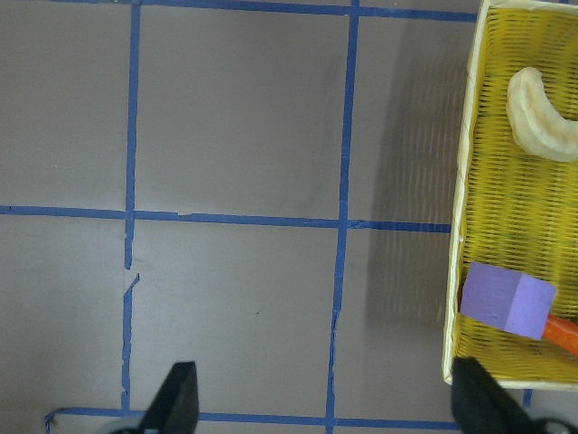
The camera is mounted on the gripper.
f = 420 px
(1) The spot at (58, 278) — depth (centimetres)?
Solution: The spot at (58, 278) sits about 48.4 cm away.
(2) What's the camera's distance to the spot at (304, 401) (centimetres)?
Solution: Looks like 49.9 cm.
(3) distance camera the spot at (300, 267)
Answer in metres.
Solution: Estimated at 0.486 m.
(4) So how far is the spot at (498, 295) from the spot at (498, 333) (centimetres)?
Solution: It comes to 9.4 cm.
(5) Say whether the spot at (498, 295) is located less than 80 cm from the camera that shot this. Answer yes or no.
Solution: yes
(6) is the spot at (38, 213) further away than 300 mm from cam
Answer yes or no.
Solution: yes
